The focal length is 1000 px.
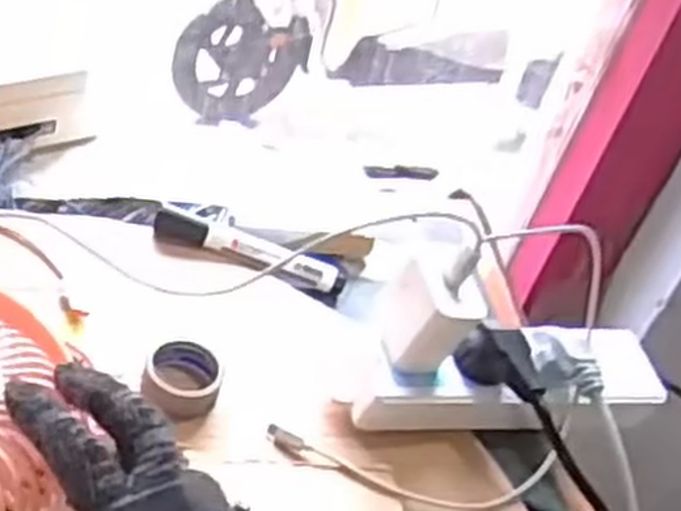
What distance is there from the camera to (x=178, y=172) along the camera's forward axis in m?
0.707

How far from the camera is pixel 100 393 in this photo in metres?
0.398

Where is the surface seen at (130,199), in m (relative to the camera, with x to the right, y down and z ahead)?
(-0.136, -0.037, 0.648)

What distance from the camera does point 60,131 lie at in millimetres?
682

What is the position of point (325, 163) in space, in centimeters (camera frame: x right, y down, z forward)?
(-1.6, -6.6, 76.2)

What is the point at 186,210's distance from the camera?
2.143ft

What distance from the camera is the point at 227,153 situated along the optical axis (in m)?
0.734

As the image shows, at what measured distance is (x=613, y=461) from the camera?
0.578 meters

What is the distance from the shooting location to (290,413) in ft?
1.862

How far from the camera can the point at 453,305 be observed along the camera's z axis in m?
0.544

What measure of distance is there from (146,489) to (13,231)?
0.927 feet

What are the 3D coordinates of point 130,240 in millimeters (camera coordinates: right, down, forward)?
(-135, -11, 640)

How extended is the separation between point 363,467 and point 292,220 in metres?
0.224

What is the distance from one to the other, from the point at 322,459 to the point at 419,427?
0.061m

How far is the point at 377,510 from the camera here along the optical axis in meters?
0.529
